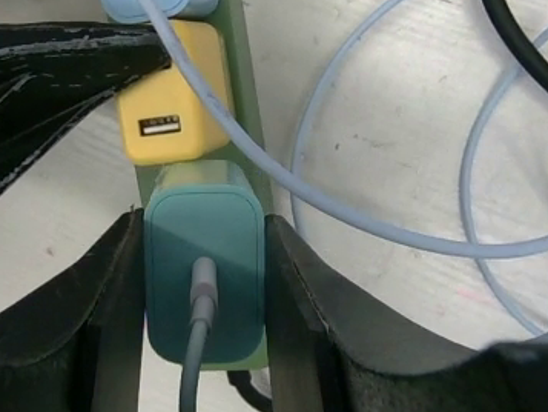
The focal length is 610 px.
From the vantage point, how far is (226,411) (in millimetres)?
281

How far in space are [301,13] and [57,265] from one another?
155mm

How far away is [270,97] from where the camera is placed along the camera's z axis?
0.782 feet

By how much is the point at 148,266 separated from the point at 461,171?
14.5cm

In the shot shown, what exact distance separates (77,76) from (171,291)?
61 mm

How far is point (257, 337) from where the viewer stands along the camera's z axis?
0.457ft

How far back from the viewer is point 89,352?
0.074m

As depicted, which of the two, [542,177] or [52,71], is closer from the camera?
[52,71]

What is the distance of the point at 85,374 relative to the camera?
0.072 m

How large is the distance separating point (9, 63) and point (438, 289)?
0.608 ft

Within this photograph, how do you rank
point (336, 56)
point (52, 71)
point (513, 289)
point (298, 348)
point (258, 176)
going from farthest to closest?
point (513, 289)
point (336, 56)
point (258, 176)
point (52, 71)
point (298, 348)

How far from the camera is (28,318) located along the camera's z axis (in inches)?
3.22

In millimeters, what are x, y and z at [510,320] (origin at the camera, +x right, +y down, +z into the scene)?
(93, 45, 252)

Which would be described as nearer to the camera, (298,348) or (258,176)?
(298,348)

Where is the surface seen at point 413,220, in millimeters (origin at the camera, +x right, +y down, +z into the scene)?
(54, 5, 245)

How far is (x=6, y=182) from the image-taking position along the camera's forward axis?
0.550ft

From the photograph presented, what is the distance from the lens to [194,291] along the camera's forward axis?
12.8 cm

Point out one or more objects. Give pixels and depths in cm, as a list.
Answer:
- teal plug (203, 240): 13.6 cm
- yellow plug (171, 106): 16.8 cm
